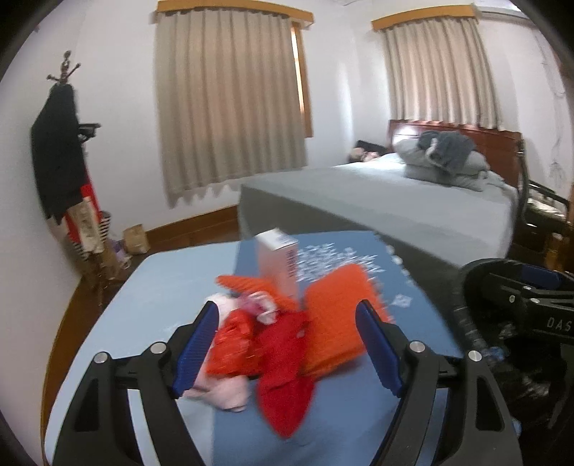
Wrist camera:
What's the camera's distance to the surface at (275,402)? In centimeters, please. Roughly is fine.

17cm.

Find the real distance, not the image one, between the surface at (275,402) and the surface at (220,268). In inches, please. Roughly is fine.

12in.

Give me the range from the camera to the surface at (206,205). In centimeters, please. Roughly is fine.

208cm.

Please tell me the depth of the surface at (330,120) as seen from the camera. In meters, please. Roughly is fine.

2.49m.

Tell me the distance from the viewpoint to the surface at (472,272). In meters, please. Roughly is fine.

0.30m.

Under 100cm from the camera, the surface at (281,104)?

No.

